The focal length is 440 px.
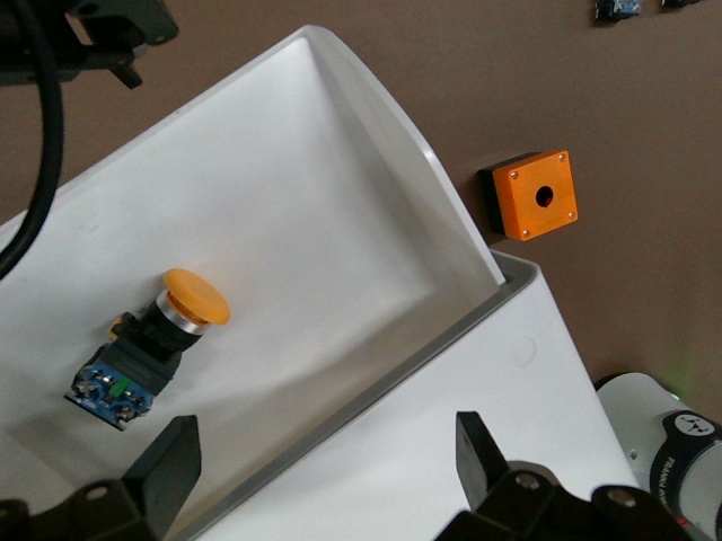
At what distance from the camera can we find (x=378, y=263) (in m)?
0.271

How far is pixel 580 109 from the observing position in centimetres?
50.9

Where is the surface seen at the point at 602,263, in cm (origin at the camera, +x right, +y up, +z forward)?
(31.1, 1.2, 56.3)

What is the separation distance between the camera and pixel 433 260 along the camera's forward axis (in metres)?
0.265

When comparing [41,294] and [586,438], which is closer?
[41,294]

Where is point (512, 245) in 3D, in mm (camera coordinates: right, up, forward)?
(179, 33, 525)

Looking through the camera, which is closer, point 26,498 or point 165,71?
point 26,498

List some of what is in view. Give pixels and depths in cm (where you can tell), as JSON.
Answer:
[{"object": "cabinet", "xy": [452, 450]}, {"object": "open drawer", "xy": [340, 214], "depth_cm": 26.1}, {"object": "yellow button", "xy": [156, 337], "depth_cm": 23.6}]

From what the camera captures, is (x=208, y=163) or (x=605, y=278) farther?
(x=605, y=278)

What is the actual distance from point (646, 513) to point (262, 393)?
0.219 meters

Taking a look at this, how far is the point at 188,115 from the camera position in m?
0.230

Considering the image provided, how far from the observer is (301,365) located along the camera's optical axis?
0.900ft

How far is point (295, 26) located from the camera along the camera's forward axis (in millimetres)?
417

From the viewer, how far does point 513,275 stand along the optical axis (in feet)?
0.759

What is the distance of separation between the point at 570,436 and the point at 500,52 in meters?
0.402

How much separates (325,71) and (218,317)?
0.482ft

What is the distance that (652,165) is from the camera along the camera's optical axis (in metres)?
0.550

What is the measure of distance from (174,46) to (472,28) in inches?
11.78
